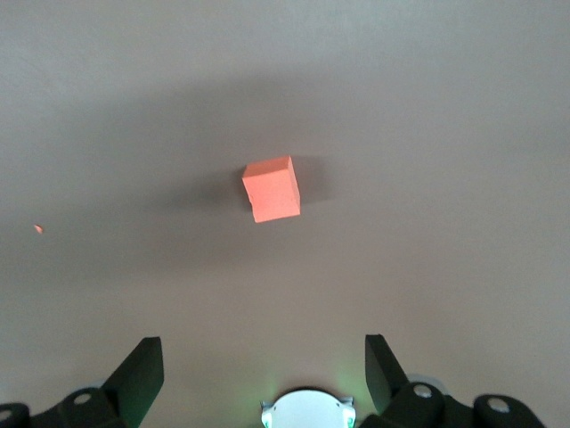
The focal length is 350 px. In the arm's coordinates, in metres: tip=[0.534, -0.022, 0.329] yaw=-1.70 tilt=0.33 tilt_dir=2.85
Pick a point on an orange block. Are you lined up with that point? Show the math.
Orange block: at (270, 182)
Going straight down, the gripper lands at: (289, 159)
Offset right in the image ≈ -0.023 m
Offset up in the image ≈ -0.020 m
Image right, in the arm's axes = (cos(yaw), sin(yaw)) = (cos(-1.70), sin(-1.70)) = (-0.129, -0.992)
Image up, in the arm's axes = (-sin(yaw), cos(yaw)) = (0.992, -0.129)
Move = offset right · image right + offset up · image up = -0.023 · (-0.129, -0.992) + (-0.020) · (0.992, -0.129) = (-0.017, 0.025) m
New position = tip + move = (0.534, -0.022) + (-0.017, 0.025) = (0.517, 0.003) m
Distance to move = √((-0.017)² + 0.025²) = 0.030 m
Lined up (within 0.02 m)? 0.030 ≥ 0.02, so no
